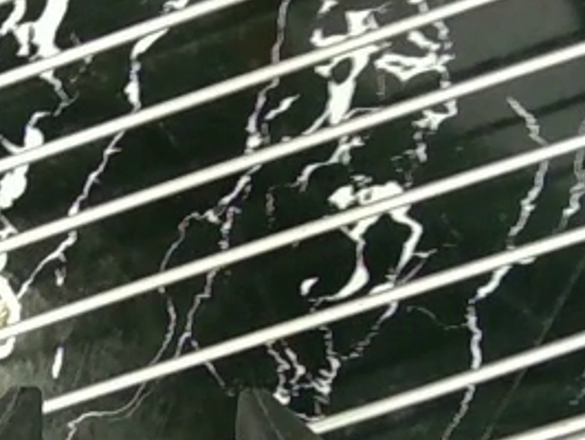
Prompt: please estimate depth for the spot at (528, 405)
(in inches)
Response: 11.0 inches

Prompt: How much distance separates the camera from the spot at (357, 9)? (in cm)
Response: 29.6 centimeters

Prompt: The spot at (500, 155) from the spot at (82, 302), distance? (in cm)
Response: 14.3 centimeters

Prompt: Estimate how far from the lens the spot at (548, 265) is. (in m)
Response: 0.287 meters

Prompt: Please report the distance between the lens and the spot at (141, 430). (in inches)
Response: 10.7 inches

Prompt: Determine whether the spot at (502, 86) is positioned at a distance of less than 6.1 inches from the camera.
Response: no

